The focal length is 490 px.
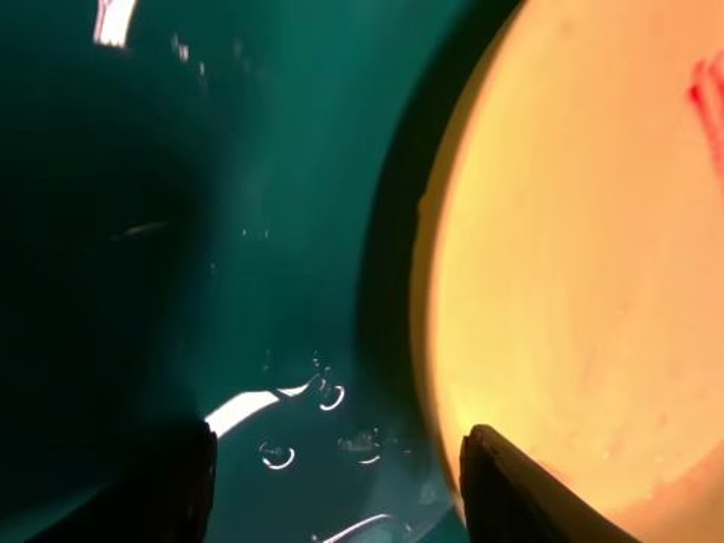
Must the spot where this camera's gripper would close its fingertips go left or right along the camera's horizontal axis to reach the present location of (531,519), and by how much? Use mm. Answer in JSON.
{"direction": "right", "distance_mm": 28}

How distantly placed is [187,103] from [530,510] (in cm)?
7.8

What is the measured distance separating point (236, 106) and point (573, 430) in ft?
0.40

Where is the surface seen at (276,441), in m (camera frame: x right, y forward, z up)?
(-0.018, 0.100, -0.035)

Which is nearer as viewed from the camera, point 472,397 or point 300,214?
point 300,214

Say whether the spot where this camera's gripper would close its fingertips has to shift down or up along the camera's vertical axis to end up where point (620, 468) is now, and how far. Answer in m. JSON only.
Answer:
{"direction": "down", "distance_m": 0.028}

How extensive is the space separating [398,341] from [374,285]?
1.5cm

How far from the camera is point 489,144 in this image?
4.13 inches

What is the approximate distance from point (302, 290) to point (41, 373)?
46mm

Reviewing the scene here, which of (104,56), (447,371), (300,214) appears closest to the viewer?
(104,56)

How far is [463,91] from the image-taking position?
100 millimetres

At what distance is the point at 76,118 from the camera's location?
0.234 feet

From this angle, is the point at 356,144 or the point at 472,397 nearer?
the point at 356,144

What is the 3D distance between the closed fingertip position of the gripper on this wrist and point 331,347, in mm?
19

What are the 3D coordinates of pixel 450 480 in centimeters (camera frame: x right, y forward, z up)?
(2.2, 12.2, -5.2)

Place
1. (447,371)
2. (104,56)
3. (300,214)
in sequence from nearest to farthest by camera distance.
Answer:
1. (104,56)
2. (300,214)
3. (447,371)

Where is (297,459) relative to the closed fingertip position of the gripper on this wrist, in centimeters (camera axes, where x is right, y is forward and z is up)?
(-0.8, 0.9, -0.6)

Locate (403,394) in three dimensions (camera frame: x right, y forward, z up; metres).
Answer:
(0.009, 0.113, -0.028)

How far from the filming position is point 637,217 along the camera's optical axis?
0.431 feet

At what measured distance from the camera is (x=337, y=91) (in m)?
0.09

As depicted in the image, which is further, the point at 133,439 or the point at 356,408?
the point at 356,408

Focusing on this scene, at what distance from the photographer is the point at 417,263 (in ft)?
0.35

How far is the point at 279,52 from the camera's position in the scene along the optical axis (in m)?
0.08

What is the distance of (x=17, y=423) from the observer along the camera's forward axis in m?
0.08

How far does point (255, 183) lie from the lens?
0.282ft

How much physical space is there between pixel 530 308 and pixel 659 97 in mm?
62

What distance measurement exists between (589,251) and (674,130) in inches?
1.57
